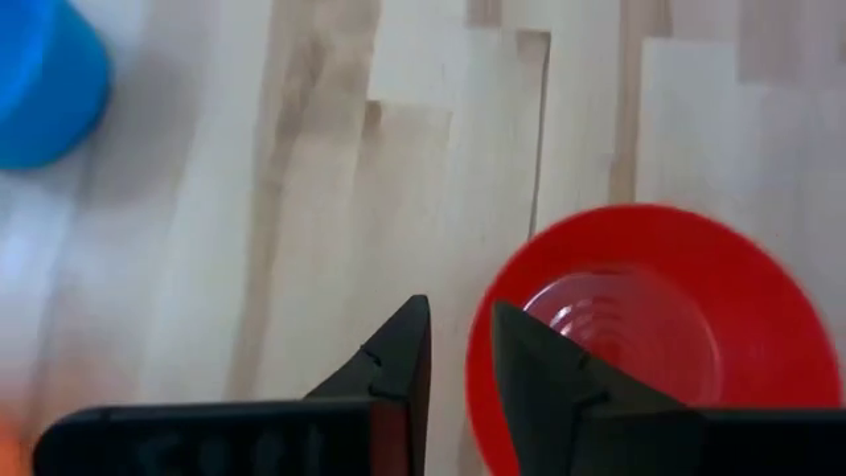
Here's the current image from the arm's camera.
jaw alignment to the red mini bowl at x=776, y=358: Right by 11.9 cm, down by 3.9 cm
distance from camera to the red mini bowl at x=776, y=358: 15.6 cm
